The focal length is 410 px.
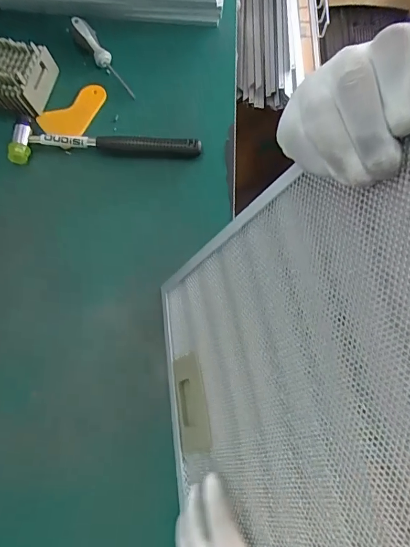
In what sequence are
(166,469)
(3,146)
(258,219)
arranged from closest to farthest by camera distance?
(258,219), (166,469), (3,146)

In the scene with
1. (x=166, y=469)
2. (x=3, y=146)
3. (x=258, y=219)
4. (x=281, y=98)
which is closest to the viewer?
(x=258, y=219)

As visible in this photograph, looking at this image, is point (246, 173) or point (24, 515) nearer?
point (24, 515)

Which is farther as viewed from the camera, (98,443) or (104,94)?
(104,94)

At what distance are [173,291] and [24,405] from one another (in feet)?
0.645

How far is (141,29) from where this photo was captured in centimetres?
62.1

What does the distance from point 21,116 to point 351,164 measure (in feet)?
1.518

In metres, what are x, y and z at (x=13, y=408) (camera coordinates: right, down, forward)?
(-0.201, 0.141, 0.430)

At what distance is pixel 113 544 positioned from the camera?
39.8cm

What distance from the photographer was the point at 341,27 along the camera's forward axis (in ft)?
3.537

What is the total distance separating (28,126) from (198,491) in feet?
1.533

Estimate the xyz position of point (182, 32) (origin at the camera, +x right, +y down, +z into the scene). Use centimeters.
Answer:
(-3.4, -36.8, 62.7)

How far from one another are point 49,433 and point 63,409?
28 mm

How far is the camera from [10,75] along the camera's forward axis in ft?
1.705

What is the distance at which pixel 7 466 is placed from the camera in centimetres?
41.7

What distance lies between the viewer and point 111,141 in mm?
525

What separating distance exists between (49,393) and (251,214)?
11.42 inches

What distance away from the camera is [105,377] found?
0.444 meters

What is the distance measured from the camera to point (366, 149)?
0.211 meters

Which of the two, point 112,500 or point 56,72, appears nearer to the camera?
point 112,500

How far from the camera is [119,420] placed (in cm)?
44.1

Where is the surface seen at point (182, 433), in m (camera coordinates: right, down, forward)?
(-0.022, 0.156, 0.400)

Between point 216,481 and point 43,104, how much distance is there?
1.700 ft
